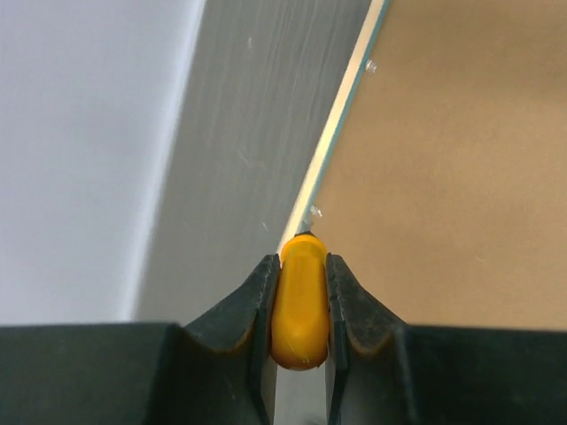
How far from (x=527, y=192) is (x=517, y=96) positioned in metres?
0.094

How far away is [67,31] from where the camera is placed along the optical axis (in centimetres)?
48.2

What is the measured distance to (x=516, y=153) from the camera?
0.352 metres

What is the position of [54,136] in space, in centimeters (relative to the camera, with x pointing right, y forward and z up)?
(-29.4, 50.7, 9.7)

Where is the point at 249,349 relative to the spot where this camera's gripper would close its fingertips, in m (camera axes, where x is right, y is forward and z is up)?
(-0.010, -0.108, 0.004)

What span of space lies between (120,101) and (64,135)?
9.3cm

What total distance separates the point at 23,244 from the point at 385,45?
51.9 centimetres

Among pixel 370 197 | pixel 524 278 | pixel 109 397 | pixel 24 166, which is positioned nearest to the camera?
pixel 109 397

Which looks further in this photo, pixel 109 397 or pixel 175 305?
pixel 175 305

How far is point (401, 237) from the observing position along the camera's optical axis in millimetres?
405

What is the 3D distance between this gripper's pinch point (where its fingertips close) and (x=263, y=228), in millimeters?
364

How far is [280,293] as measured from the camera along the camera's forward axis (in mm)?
104

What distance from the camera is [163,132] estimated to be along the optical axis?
0.623 metres

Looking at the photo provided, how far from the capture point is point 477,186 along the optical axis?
1.208 ft

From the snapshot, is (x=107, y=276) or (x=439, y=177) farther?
(x=107, y=276)

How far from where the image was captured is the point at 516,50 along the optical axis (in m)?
0.362

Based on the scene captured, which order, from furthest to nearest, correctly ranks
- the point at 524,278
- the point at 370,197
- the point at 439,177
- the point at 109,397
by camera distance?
the point at 370,197
the point at 439,177
the point at 524,278
the point at 109,397

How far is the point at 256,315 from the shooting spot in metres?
0.085

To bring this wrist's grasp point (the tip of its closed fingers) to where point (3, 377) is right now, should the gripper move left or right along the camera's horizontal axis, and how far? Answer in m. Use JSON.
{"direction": "left", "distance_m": 0.030}

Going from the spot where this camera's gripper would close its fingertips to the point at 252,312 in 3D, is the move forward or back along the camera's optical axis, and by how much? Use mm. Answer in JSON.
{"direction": "back", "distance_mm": 62}

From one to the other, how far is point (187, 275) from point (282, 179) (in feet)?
0.700

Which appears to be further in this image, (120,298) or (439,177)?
(120,298)

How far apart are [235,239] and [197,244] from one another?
7.1 centimetres

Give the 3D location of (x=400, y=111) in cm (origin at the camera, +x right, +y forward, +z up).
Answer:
(12.9, 41.7, 11.2)

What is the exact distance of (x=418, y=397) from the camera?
0.030 meters

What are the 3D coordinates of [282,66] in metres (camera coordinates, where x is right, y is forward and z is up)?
(-0.001, 0.510, 0.194)

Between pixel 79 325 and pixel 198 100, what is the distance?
591 mm
